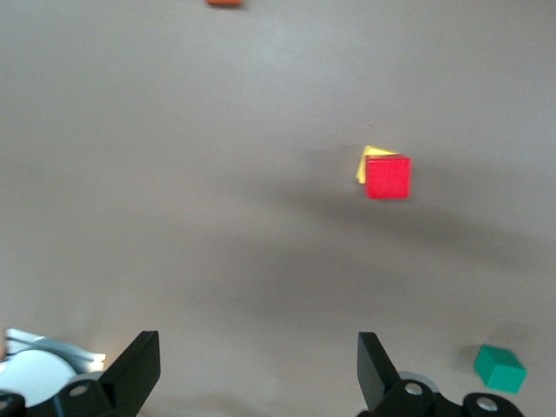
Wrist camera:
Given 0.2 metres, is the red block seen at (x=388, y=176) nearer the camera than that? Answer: no
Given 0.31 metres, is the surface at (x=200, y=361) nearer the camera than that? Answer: no
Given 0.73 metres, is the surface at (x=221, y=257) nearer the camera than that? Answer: yes
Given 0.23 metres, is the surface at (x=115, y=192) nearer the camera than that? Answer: no
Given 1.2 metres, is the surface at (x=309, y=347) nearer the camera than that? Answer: yes
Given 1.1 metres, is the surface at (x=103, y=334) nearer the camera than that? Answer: yes
